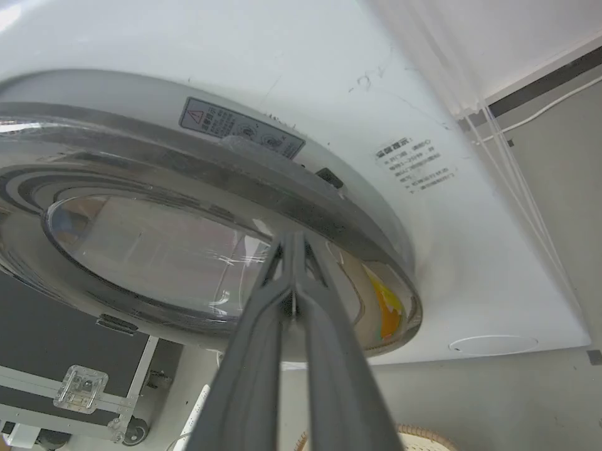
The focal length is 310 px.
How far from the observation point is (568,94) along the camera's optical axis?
651 millimetres

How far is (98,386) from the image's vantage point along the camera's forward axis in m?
0.947

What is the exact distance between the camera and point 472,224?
0.729 feet

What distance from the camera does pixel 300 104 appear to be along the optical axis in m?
0.165

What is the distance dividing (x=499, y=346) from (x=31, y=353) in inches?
44.33

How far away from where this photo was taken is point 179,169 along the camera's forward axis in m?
0.133

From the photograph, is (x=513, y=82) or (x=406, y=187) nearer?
(x=406, y=187)

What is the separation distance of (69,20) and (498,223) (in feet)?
0.918

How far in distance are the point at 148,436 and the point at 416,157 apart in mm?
1452

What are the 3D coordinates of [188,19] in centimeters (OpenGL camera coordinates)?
(-5.1, 9.5, -13.6)

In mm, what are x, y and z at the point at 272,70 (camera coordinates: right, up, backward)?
(-14, 77, -151)

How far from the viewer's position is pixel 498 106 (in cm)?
72.7

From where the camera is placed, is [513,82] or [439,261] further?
[513,82]

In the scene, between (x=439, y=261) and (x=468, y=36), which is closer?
(x=439, y=261)

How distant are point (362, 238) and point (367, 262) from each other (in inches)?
0.93

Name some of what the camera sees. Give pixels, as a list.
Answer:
- washing machine door (138, 250)

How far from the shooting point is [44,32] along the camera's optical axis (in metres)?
0.145

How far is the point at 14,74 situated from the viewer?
0.540 ft
